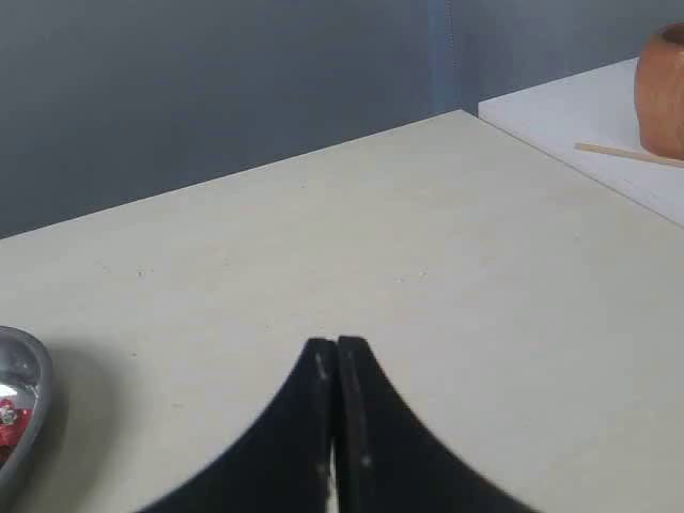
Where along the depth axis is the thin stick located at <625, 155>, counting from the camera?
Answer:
About 52.5 cm.
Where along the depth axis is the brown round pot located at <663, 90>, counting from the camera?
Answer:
About 48.9 cm.
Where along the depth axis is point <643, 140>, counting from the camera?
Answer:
About 52.6 cm.
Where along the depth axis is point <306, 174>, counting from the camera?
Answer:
About 62.4 cm.
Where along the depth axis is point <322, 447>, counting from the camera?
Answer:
About 7.4 cm.
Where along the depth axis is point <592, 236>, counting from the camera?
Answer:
About 43.3 cm.
